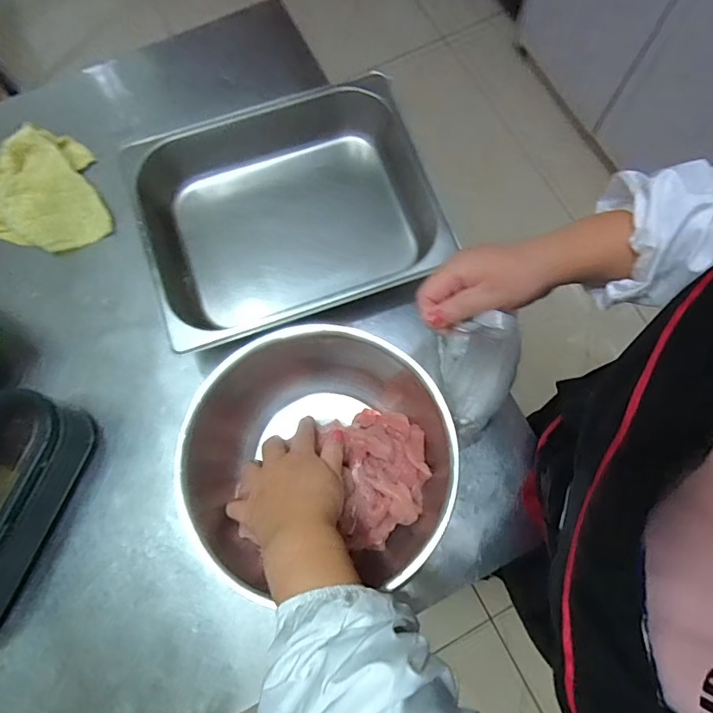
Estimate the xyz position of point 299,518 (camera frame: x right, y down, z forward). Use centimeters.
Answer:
(-4.5, 12.7, 38.2)

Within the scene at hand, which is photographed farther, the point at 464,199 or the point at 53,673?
the point at 464,199

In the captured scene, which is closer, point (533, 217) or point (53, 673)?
point (53, 673)

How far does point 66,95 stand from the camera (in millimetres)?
713

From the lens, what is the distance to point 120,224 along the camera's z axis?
609mm

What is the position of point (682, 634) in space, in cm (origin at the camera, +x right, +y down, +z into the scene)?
(11.6, 9.9, 16.7)

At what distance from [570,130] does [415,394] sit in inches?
55.71

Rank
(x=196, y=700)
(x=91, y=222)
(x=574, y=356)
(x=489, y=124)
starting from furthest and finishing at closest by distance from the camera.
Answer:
(x=489, y=124) → (x=574, y=356) → (x=91, y=222) → (x=196, y=700)

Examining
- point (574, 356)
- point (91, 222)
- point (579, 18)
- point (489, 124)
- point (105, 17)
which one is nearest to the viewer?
point (91, 222)

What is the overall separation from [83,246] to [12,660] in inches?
17.72

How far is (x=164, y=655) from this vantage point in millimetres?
486

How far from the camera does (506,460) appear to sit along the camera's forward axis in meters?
0.53

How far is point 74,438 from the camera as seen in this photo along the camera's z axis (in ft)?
1.70

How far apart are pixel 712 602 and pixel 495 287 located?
0.835 ft

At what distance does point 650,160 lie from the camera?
146.3cm

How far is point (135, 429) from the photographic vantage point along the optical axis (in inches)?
21.56

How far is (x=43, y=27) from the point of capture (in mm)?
1801

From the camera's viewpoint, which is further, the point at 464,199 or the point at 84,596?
the point at 464,199

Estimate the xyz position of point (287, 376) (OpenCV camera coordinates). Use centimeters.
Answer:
(-7.2, 2.2, 51.8)

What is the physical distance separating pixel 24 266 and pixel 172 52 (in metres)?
0.34

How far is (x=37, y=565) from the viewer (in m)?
0.52

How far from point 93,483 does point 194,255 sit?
278 mm

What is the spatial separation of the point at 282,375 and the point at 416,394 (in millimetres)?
142
